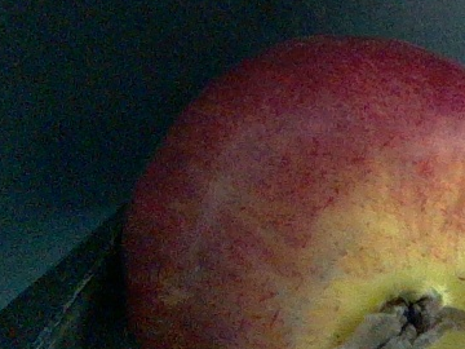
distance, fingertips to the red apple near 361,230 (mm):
39
